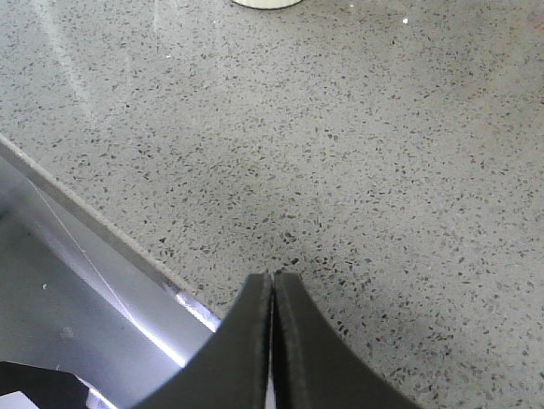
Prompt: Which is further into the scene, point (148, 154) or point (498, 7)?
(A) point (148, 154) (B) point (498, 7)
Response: (B)

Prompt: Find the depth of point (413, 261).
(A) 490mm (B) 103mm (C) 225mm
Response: (C)

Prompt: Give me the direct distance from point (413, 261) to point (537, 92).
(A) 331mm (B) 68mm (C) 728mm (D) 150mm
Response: (D)

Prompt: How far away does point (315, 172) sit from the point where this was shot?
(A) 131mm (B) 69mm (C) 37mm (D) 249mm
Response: (D)

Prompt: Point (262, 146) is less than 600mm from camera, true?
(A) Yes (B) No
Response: (A)

